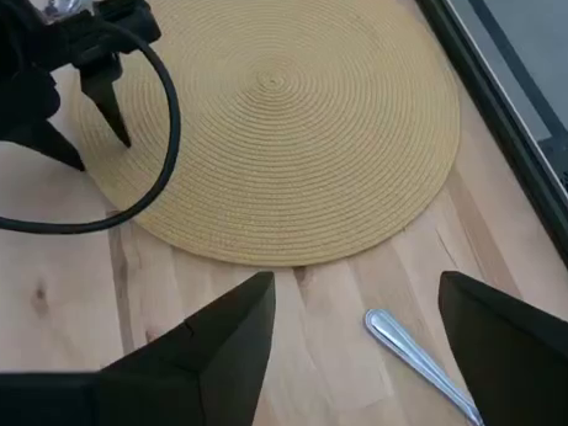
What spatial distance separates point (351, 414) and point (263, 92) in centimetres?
28.7

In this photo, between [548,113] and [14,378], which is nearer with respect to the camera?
[14,378]

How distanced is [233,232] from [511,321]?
26.7 cm

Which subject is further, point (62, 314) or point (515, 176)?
point (515, 176)

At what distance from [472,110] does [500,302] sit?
0.365 metres

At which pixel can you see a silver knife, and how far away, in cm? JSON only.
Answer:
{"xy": [415, 361], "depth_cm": 28.5}

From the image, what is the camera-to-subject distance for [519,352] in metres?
0.067

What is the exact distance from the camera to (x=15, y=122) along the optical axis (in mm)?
269

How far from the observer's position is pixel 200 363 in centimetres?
6.0

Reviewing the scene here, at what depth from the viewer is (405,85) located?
0.399 m

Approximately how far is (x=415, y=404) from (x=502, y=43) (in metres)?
1.772

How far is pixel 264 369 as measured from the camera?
9.2cm

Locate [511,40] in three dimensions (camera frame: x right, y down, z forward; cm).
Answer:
(96.7, -73.5, 161.1)

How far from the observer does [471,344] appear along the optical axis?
8.5cm

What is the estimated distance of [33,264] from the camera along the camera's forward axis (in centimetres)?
30.7

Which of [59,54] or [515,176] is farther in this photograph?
[515,176]

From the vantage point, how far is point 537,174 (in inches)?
13.70

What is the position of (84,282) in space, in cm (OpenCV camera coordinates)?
(-14.5, 5.1, 30.2)
